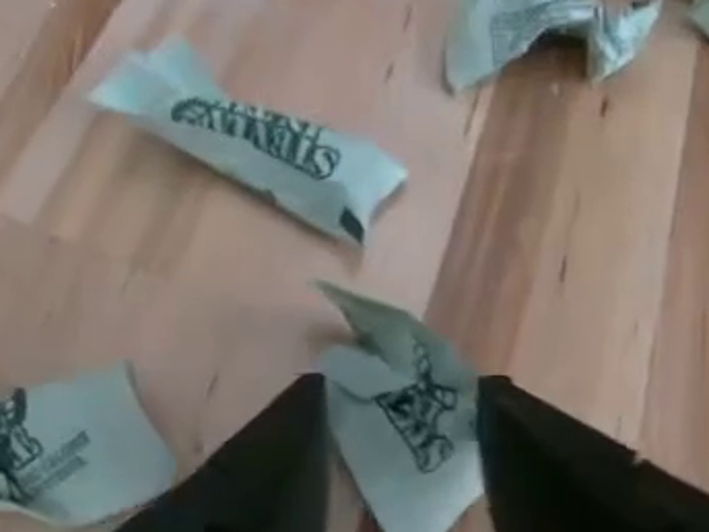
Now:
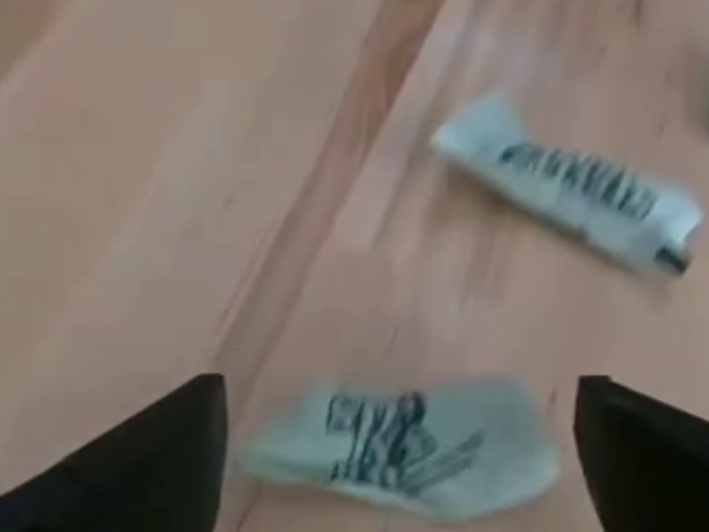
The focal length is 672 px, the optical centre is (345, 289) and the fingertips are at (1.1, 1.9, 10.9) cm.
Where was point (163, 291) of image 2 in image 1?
out of view
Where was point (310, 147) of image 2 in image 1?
out of view
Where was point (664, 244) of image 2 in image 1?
[347, 209]
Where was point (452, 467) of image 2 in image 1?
[63, 469]
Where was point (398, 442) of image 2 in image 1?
[4, 444]
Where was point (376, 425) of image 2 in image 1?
out of view
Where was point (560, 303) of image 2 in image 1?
[239, 274]
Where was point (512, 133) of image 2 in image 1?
[186, 86]
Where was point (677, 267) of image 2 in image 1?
[357, 233]
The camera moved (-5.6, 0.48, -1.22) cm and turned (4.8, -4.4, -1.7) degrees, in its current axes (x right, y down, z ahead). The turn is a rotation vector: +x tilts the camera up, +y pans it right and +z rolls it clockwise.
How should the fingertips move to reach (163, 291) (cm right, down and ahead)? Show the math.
Match in image 1: out of view, so can't triangulate
Depth by eye ≈ 14.2 cm
Right of the camera = (x - centre x) × depth / focal length = (163 - 345) × 14.2 / 672 = -3.8 cm
Down from the camera = (y - centre y) × depth / focal length = (291 - 289) × 14.2 / 672 = 0.0 cm
Offset = (right, down, depth) - fingertips = (-3.8, 0.0, 14.2) - (1.1, 1.9, 10.9) = (-4.9, -1.9, 3.3) cm
Would closing now pinch that exact spot? no
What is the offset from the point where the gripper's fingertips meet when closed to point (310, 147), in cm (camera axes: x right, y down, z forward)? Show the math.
Match in image 1: out of view, so can't triangulate
Depth by eye ≈ 16.1 cm
Right of the camera = (x - centre x) × depth / focal length = (310 - 345) × 16.1 / 672 = -0.8 cm
Down from the camera = (y - centre y) × depth / focal length = (147 - 289) × 16.1 / 672 = -3.4 cm
Offset = (right, down, depth) - fingertips = (-0.8, -3.4, 16.1) - (1.1, 1.9, 10.9) = (-1.9, -5.3, 5.2) cm
Would closing now pinch that exact spot? no
